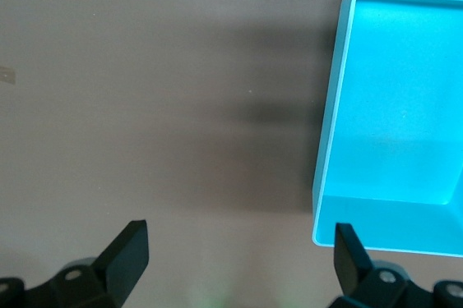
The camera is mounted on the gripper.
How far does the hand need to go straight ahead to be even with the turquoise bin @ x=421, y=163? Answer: 30.6 centimeters more.
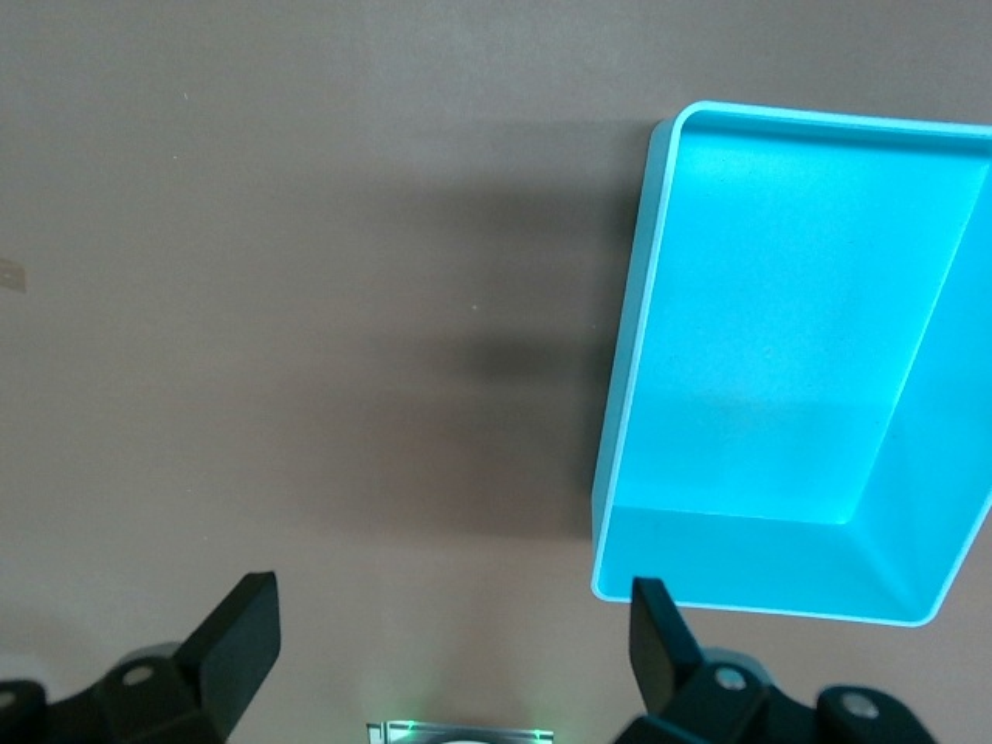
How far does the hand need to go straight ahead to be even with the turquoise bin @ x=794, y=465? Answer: 31.0 centimeters more.
